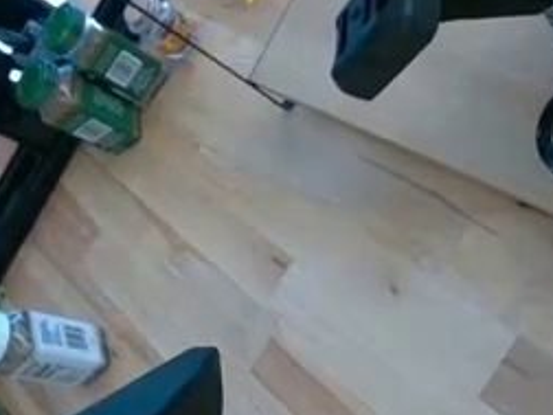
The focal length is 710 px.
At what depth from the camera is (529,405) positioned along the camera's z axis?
37.9 centimetres

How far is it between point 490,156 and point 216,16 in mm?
374

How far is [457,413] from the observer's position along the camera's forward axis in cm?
40.5

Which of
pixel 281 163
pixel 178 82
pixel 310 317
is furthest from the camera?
pixel 178 82

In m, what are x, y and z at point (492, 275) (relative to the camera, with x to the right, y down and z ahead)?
(0.132, 0.042, 0.420)

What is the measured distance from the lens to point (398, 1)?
0.846 ft

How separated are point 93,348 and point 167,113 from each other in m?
0.23

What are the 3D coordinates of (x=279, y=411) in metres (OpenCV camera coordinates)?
(0.003, 0.143, 0.491)

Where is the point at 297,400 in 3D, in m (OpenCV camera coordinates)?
(0.015, 0.134, 0.485)

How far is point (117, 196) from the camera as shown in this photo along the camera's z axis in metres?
0.70

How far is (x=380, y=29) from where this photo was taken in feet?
0.86

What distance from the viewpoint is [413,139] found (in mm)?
438

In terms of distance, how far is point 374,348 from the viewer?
45.8 centimetres

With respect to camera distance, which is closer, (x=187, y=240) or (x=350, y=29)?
(x=350, y=29)

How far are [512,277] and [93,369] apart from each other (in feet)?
1.22

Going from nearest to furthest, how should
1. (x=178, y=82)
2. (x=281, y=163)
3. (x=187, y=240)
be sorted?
1. (x=281, y=163)
2. (x=187, y=240)
3. (x=178, y=82)

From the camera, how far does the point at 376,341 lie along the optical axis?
458mm

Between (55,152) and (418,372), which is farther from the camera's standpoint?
(55,152)

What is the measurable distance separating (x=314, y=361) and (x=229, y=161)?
0.666 feet

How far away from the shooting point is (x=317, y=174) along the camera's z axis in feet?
1.77

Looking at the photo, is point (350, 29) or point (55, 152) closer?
point (350, 29)

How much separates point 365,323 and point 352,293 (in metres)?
0.03

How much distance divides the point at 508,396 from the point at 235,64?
0.39m
